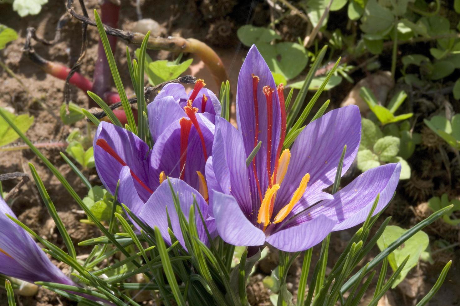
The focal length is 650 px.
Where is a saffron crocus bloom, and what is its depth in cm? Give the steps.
Pixel: (287, 174)
Endpoints: (217, 117), (358, 223)
Apparent size = sqrt((358 - 217)**2 + (223 - 117)**2) = 176 px
Physical size ~ 3.8 cm
Distance = focal length * physical size / apparent size = 650 * 3.8 / 176 = 14.0 cm
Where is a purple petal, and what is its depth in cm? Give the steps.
Pixel: (249, 114)
Endpoints: (253, 45), (264, 190)
Apparent size = sqrt((264 - 253)**2 + (190 - 45)**2) = 145 px
Physical size ~ 3.2 cm
Distance = focal length * physical size / apparent size = 650 * 3.2 / 145 = 14.3 cm
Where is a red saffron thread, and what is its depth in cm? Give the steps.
Pixel: (256, 132)
Endpoints: (253, 73), (261, 204)
Apparent size = sqrt((261 - 253)**2 + (204 - 73)**2) = 131 px
Physical size ~ 2.9 cm
Distance = focal length * physical size / apparent size = 650 * 2.9 / 131 = 14.4 cm
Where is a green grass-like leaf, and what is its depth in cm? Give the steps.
Pixel: (115, 74)
Endpoints: (94, 9), (135, 133)
Apparent size = sqrt((135 - 94)**2 + (133 - 9)**2) = 131 px
Physical size ~ 2.9 cm
Distance = focal length * physical size / apparent size = 650 * 2.9 / 131 = 14.4 cm
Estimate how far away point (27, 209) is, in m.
0.22
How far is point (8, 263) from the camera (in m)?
0.14
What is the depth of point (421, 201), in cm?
22.1
